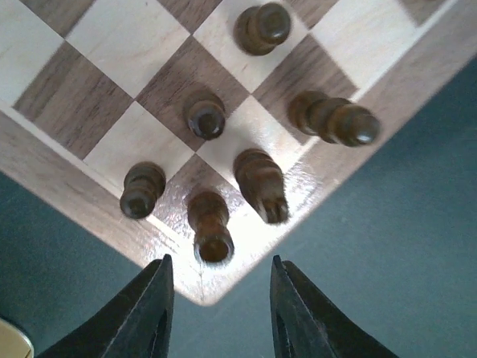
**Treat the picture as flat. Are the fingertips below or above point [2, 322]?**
Above

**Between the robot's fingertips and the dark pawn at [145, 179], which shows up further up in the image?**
The dark pawn at [145, 179]

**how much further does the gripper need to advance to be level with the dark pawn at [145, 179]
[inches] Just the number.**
1.0

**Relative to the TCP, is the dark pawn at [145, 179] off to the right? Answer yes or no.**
No

